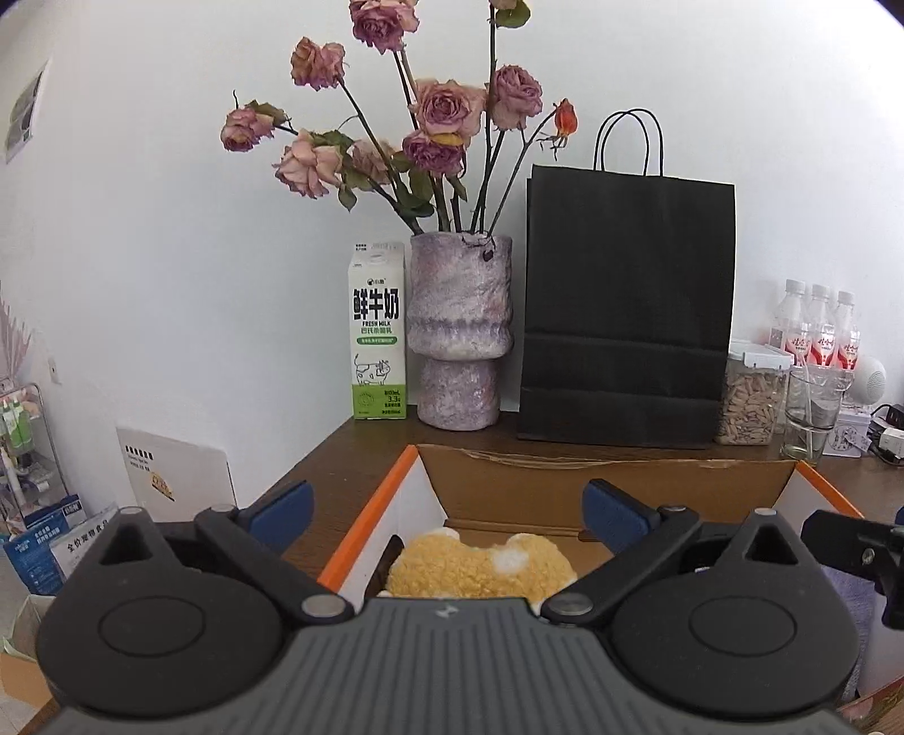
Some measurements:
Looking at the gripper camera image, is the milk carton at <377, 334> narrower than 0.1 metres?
yes
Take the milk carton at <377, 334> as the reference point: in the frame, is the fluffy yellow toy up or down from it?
down
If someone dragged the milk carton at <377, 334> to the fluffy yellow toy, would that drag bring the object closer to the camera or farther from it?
closer
